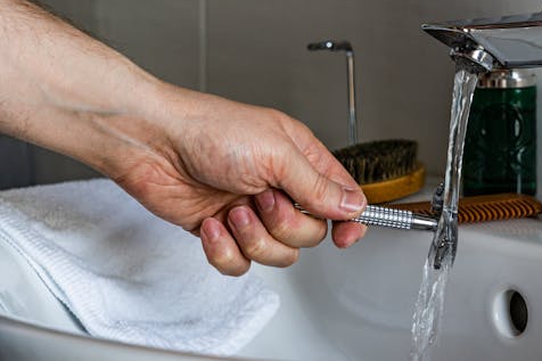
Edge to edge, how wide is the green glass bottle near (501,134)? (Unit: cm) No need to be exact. 5 cm
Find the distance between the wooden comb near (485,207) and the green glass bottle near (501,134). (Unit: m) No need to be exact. 0.07 m
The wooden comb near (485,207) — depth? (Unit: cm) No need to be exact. 110 cm
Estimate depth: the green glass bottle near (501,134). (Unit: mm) 1149 mm
